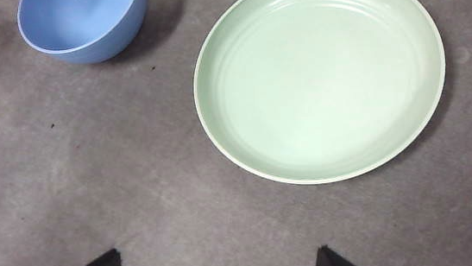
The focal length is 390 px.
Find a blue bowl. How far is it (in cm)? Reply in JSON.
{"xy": [84, 22], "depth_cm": 43.2}
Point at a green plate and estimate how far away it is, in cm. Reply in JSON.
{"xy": [319, 73], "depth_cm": 34.2}
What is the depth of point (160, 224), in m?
0.341
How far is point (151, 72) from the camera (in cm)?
39.6
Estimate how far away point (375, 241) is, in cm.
29.0
